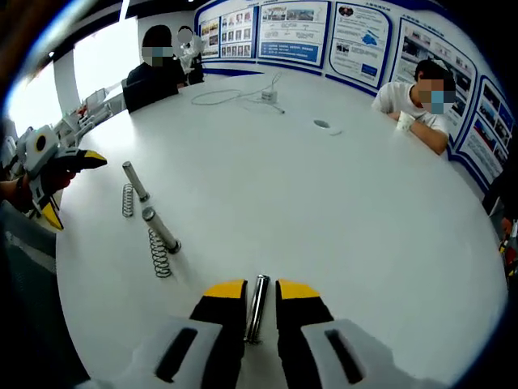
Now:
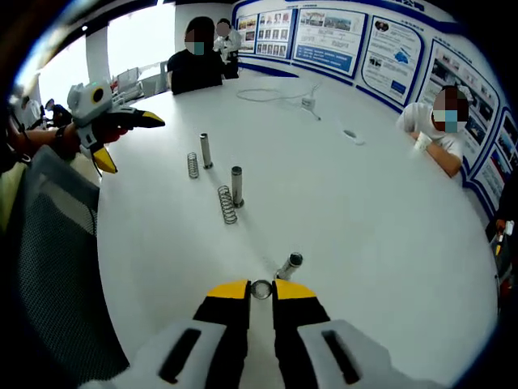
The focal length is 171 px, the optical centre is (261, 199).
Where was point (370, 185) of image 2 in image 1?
[354, 187]
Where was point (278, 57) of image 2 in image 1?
[243, 58]
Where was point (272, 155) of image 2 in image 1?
[221, 169]
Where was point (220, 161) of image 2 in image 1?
[159, 189]
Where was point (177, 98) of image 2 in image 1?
[134, 115]
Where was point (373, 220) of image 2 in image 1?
[364, 235]
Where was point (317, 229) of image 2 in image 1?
[285, 269]
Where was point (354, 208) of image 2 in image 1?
[337, 225]
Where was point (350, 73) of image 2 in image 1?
[317, 63]
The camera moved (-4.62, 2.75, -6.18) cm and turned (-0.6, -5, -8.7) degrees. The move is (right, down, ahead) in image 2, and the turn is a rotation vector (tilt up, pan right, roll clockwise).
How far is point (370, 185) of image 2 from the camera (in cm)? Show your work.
Same point in image 1: (354, 187)
Lens distortion: too large to triangulate
Depth: about 27.3 cm
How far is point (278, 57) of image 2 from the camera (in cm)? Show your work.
Same point in image 1: (243, 58)
Lens distortion: too large to triangulate
Depth: about 223.7 cm
